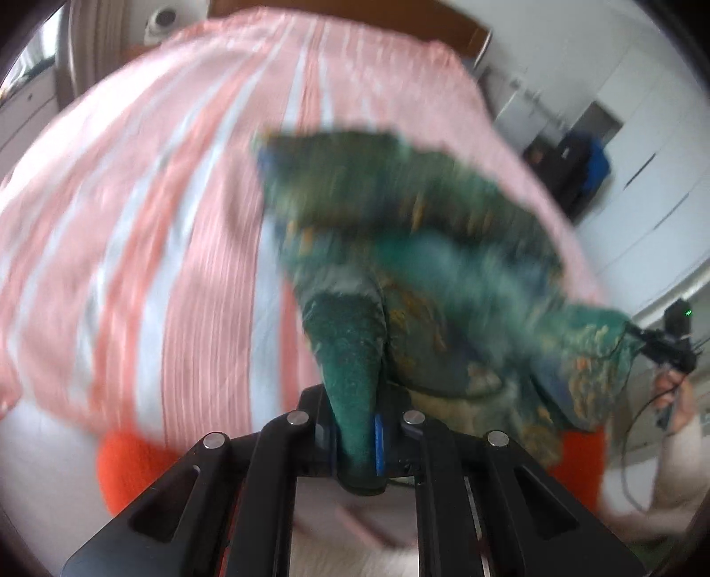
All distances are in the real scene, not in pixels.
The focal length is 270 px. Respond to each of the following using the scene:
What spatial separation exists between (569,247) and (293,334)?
85.9 centimetres

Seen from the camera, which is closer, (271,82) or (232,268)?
(232,268)

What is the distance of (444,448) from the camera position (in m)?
0.060

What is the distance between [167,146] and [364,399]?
1.504 feet

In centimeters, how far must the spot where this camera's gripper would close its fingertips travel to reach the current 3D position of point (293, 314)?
14.5

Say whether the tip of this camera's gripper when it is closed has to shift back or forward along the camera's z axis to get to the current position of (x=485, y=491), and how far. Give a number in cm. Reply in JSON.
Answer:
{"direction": "back", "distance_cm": 7.9}

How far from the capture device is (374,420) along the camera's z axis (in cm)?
7.8

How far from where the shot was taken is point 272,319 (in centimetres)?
25.4

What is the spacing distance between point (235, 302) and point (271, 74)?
696mm

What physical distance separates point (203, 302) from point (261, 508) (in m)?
0.235

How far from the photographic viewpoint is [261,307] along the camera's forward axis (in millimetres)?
255

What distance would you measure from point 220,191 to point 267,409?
10.58 inches

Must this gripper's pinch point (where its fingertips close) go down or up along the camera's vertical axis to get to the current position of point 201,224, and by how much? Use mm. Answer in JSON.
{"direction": "up", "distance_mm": 115}

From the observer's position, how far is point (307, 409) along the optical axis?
0.267 feet

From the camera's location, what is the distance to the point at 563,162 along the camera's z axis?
1.221 m

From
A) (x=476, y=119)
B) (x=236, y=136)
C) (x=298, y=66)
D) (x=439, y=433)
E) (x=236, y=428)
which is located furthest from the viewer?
(x=476, y=119)

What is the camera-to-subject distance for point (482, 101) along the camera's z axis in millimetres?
1185

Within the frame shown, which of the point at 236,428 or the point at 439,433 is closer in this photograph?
the point at 439,433

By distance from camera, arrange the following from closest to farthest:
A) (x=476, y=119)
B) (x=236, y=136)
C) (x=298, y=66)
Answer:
(x=236, y=136)
(x=298, y=66)
(x=476, y=119)

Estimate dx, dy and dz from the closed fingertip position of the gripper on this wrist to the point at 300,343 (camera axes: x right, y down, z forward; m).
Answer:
(-0.050, 0.013, 0.121)

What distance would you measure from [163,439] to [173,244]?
202 millimetres

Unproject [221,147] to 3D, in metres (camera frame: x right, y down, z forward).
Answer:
(-0.204, -0.226, 0.342)

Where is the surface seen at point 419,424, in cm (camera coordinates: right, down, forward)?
(1.9, 3.8, 7.1)

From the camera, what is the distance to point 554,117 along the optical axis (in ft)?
4.672

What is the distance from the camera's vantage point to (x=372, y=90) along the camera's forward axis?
683mm

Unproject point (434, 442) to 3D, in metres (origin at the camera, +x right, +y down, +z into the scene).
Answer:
(0.022, 0.040, 0.063)
